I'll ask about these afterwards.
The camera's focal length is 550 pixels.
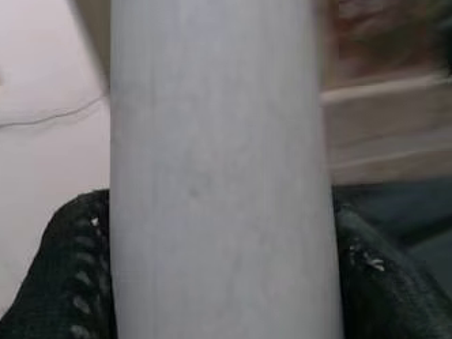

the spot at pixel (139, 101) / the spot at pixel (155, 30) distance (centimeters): 1
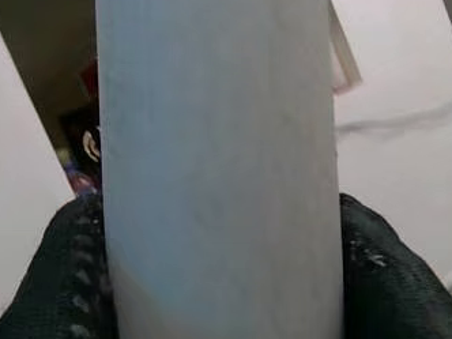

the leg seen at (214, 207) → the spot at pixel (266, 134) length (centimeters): 1
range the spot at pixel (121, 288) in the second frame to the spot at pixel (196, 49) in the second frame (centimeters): 3
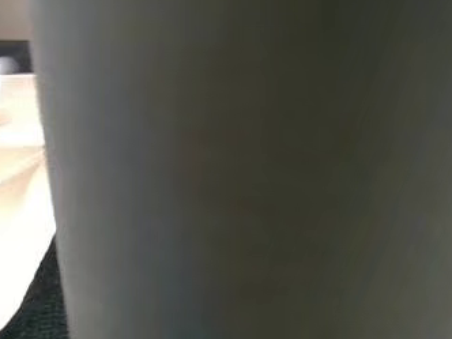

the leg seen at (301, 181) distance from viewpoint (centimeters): 5
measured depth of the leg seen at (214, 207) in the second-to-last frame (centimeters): 7
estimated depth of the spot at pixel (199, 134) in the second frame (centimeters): 7
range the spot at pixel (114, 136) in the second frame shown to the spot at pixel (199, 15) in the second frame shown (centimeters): 2
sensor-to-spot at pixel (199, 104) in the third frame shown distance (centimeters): 5
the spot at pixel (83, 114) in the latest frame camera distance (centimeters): 5
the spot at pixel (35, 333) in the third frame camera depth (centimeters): 6
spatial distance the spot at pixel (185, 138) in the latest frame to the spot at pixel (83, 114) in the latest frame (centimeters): 1
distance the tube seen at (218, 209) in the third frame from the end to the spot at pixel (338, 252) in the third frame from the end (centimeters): 2
